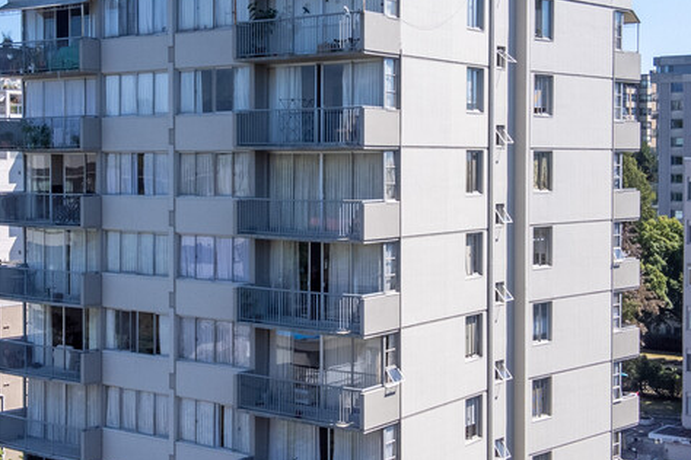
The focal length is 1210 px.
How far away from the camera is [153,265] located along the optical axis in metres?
37.0

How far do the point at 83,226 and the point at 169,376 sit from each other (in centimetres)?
555

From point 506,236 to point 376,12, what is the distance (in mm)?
9273

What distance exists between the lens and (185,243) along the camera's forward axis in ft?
119

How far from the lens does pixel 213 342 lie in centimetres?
3558

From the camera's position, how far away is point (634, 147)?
42857mm

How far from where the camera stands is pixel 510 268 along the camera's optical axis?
38.4 metres

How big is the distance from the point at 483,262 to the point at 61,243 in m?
13.6

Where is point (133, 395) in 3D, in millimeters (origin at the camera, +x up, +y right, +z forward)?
(-5173, -6638, 37498)

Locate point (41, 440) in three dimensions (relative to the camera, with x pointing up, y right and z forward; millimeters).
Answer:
(-6974, -10074, 39551)

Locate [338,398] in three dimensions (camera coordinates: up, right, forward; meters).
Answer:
(-4.57, -0.18, 32.69)

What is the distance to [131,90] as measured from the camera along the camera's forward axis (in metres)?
37.5

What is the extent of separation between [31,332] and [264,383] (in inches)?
409

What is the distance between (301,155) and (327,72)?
244cm

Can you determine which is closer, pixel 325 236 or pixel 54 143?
pixel 325 236

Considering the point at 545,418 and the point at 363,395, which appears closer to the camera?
the point at 363,395

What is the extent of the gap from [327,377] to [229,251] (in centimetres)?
483

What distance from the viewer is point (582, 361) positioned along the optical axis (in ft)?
135

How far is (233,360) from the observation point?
3514 cm

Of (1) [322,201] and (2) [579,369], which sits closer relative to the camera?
(1) [322,201]

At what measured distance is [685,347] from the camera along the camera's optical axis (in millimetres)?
64675
